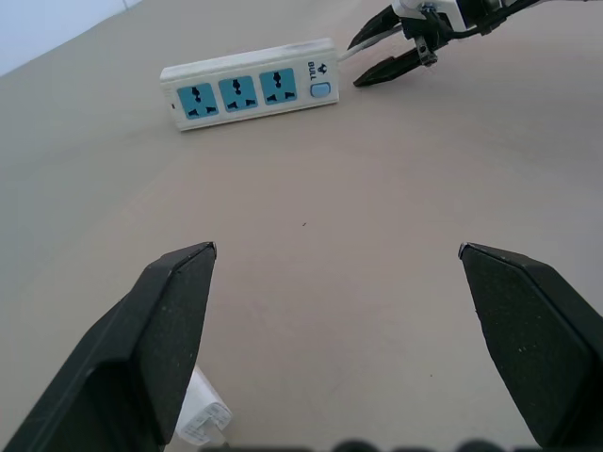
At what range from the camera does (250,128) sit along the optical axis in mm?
374

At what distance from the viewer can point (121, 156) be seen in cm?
37.2

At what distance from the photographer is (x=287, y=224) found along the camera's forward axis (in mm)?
291

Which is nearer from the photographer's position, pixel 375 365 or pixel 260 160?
pixel 375 365

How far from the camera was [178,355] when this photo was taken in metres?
0.074

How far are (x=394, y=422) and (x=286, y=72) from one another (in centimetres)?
30.5

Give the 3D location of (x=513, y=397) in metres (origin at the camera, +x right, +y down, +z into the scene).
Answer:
(0.045, 0.036, 0.078)

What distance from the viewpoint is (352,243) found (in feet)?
0.896

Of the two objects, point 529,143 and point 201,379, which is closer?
point 201,379

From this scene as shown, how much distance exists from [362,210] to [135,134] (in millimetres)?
259

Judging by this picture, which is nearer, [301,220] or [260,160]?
[301,220]

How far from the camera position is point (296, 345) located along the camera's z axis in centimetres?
23.1

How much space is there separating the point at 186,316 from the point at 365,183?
0.821 ft

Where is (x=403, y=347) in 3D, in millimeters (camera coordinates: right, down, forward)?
(61, 72, 222)

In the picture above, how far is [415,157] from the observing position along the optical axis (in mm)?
322

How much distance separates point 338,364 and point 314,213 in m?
0.120

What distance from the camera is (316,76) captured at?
361 millimetres

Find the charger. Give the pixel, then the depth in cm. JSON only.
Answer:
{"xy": [203, 419], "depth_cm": 18.7}
